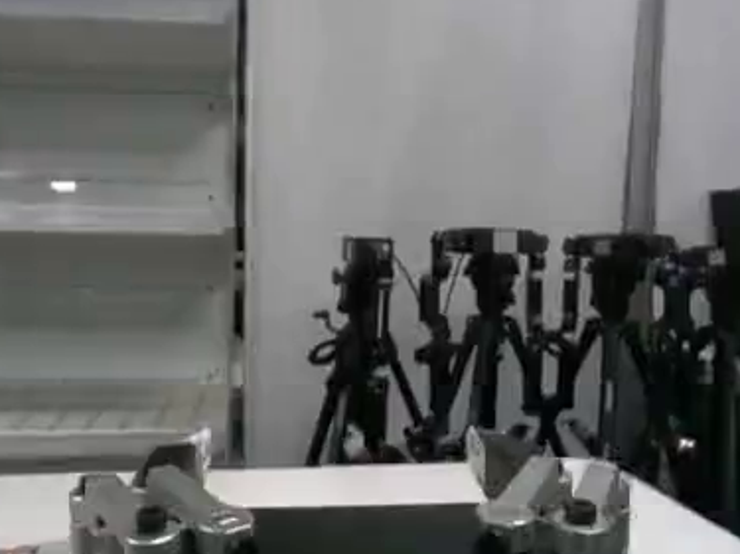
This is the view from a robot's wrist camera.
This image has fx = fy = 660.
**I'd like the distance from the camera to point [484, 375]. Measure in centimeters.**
approximately 129.9cm

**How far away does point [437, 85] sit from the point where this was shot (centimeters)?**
approximately 173.2cm

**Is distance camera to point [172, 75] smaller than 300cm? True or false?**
true

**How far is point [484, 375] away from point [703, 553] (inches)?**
approximately 29.3in

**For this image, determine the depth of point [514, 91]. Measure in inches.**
approximately 70.1in

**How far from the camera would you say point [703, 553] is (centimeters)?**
approximately 55.7cm

